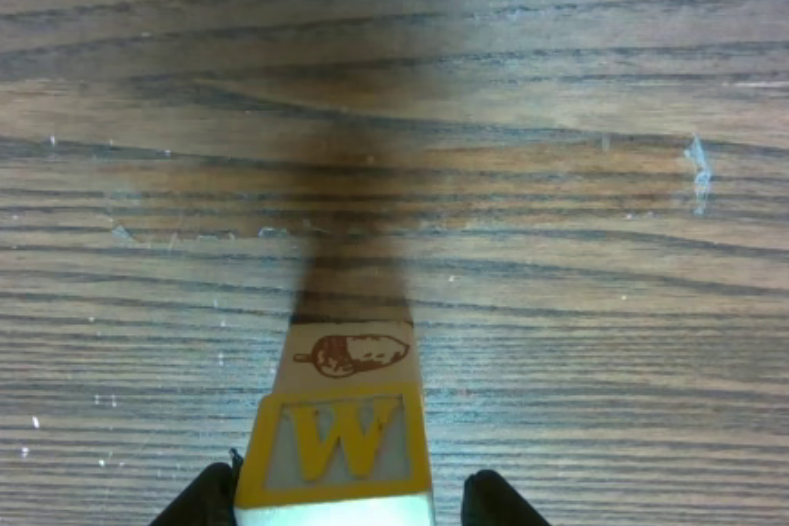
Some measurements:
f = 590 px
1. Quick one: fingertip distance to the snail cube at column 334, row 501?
14 millimeters.
